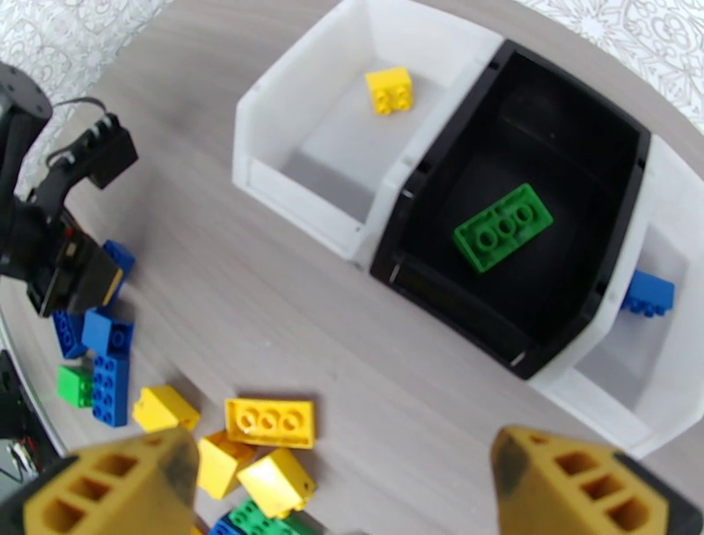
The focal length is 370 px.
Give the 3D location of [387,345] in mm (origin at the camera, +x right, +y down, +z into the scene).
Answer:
(25, 50, 244)

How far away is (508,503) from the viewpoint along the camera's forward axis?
77mm

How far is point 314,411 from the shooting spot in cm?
24.3

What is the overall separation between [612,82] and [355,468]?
1.372ft

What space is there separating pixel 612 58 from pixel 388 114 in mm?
272

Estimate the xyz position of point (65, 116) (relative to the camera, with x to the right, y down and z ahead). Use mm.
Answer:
(-465, -250, 412)

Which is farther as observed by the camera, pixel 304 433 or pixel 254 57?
pixel 254 57

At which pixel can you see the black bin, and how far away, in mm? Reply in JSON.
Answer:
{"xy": [564, 131], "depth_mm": 222}

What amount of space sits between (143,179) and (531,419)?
39.4 centimetres

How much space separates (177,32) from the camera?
365 millimetres

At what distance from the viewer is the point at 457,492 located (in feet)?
0.70

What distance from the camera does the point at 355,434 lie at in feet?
0.77

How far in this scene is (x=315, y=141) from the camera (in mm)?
284

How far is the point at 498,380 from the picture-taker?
0.23 m

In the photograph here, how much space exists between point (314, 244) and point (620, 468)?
9.42 inches

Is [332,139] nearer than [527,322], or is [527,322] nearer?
[527,322]

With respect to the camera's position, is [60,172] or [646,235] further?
[646,235]

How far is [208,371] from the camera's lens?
262 millimetres
